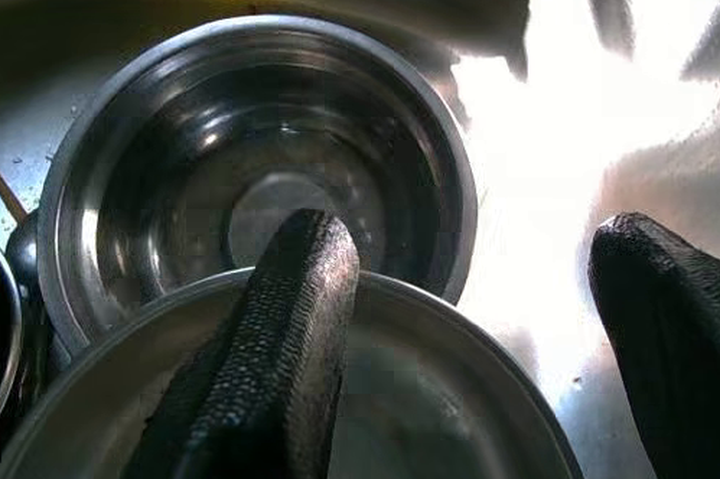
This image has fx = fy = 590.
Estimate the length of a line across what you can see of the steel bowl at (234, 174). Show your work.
Actual size ≈ 17.2 cm
Endpoints: (41, 200), (462, 144)
Size in the image = √((462 − 41)² + (200 − 144)²) = 425 px
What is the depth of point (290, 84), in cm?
29.6
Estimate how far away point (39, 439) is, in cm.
16.3
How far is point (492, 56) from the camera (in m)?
0.345
